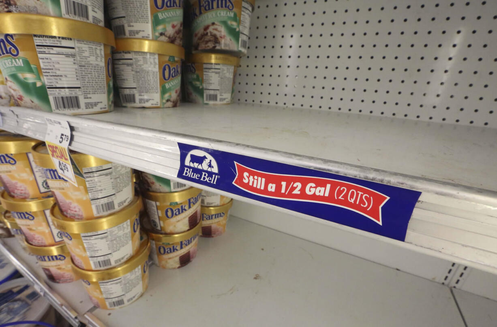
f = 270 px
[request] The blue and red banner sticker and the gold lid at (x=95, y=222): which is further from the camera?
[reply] The gold lid.
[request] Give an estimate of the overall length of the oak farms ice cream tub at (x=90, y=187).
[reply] ~198mm.
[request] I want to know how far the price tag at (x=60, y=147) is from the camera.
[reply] ~415mm.
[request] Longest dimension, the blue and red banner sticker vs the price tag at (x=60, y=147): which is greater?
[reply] The blue and red banner sticker.
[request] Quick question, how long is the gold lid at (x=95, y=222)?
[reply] ~161mm.
